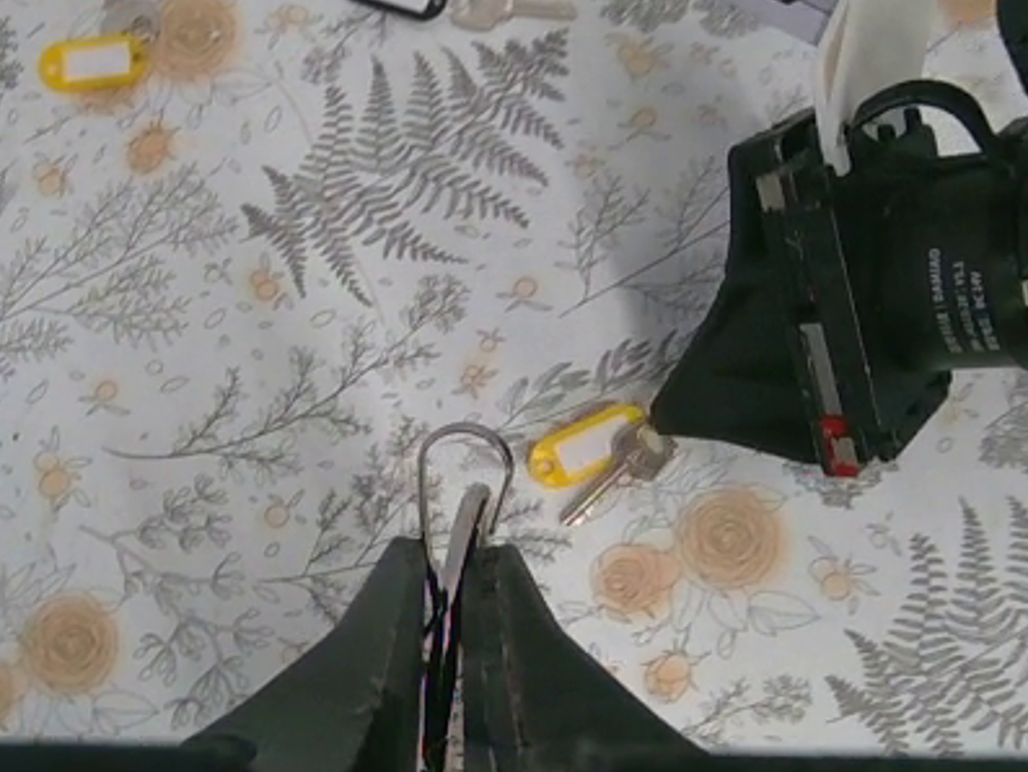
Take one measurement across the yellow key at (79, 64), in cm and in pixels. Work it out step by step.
True span ≈ 4.7 cm
Endpoints: (39, 70), (142, 57)
Apparent span = √((142 − 39)² + (70 − 57)²) = 104 px
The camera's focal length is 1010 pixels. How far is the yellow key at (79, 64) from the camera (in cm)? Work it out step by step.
Depth = focal length × true span ÷ apparent span = 1010 × 4.7 ÷ 104 = 45.6 cm
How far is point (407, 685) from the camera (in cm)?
9.4
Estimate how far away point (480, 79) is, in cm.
42.6
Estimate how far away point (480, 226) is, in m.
0.415
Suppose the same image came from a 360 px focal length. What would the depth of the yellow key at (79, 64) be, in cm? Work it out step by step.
Depth = focal length × true span ÷ apparent span = 360 × 4.7 ÷ 104 = 16.3 cm
